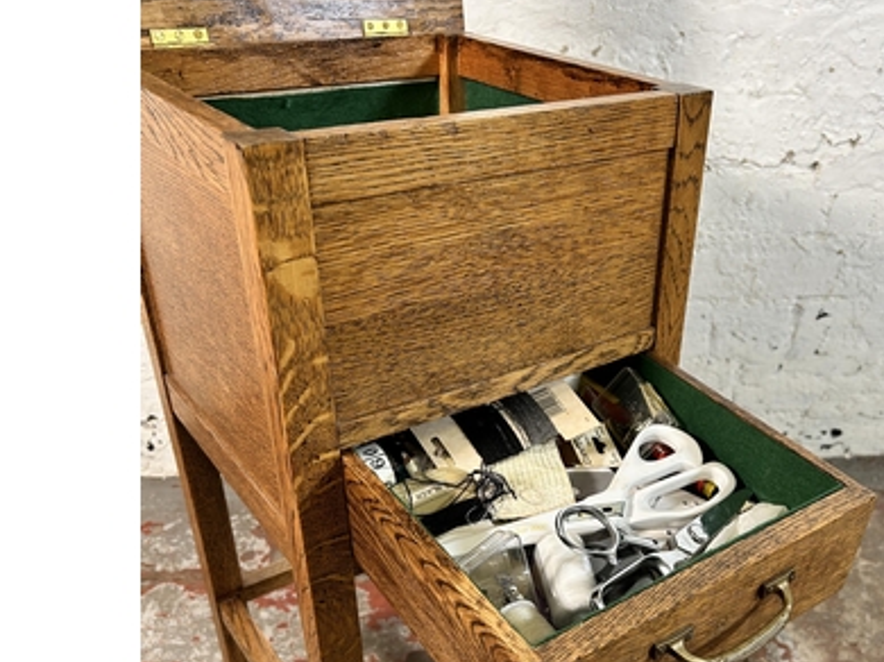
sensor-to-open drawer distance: 65.1 centimeters
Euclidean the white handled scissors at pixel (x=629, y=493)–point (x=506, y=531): 9.3 centimeters
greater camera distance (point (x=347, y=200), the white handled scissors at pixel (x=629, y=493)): the white handled scissors at pixel (x=629, y=493)
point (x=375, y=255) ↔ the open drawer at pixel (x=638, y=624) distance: 26.4 centimeters
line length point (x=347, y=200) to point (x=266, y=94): 30.5 centimeters
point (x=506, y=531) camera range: 78.9 centimeters
